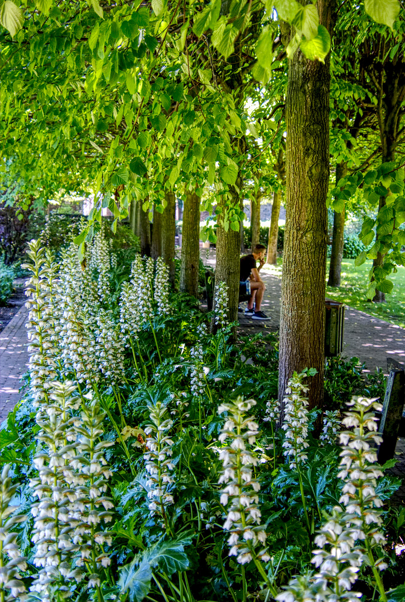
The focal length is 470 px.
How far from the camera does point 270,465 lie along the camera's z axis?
3.57 metres

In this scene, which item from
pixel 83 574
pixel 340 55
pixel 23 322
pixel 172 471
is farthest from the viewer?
pixel 23 322

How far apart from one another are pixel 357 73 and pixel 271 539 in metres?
10.4

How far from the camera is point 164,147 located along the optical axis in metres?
4.44

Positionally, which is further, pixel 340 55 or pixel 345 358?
pixel 340 55

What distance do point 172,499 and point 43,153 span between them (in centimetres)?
678

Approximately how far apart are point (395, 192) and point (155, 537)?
271cm

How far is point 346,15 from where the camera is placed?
24.9 feet

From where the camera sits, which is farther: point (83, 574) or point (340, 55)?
point (340, 55)

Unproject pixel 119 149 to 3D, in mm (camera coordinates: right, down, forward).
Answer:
(-586, -1076, 3322)

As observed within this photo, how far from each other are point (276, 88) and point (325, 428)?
5.02 meters

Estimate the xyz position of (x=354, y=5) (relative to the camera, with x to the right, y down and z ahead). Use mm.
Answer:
(2831, -5512, 8742)

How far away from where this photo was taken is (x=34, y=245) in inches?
134

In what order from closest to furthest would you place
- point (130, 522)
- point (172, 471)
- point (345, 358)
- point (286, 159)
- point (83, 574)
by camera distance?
point (83, 574) → point (130, 522) → point (172, 471) → point (286, 159) → point (345, 358)

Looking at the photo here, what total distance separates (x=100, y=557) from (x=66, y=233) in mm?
18803

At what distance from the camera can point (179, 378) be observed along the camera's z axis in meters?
4.49

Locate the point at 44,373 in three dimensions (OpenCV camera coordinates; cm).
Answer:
(-96, 44, 286)

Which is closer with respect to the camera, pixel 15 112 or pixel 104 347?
pixel 104 347

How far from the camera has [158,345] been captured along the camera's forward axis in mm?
5949

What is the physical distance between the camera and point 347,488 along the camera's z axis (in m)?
1.63

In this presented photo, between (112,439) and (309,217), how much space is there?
235 centimetres

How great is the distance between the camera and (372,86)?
10.3m

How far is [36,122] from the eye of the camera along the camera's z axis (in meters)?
6.41
